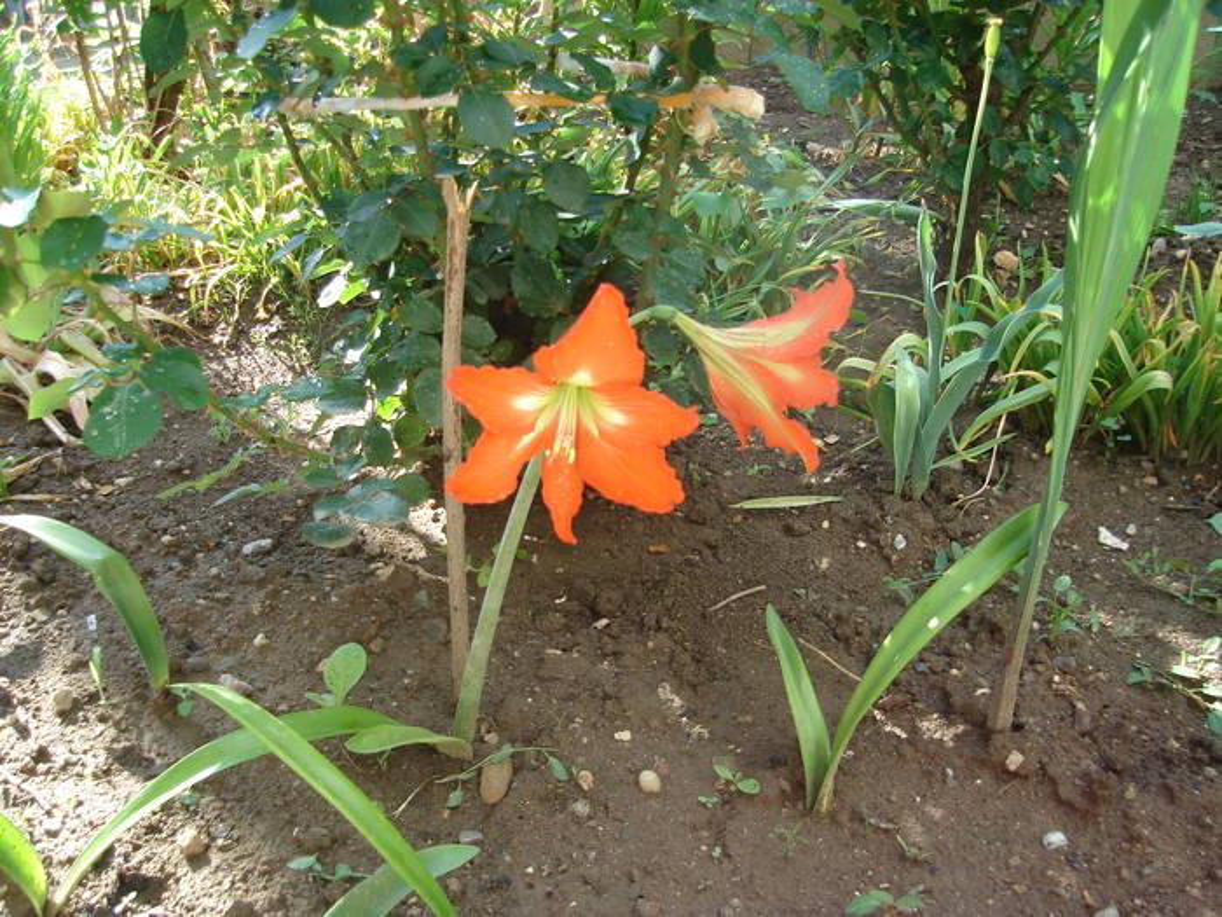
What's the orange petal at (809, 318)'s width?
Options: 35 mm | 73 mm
35 mm
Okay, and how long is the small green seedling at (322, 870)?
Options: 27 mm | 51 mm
51 mm
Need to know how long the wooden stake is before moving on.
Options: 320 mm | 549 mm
320 mm
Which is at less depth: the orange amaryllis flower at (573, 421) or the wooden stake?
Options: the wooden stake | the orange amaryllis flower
the orange amaryllis flower
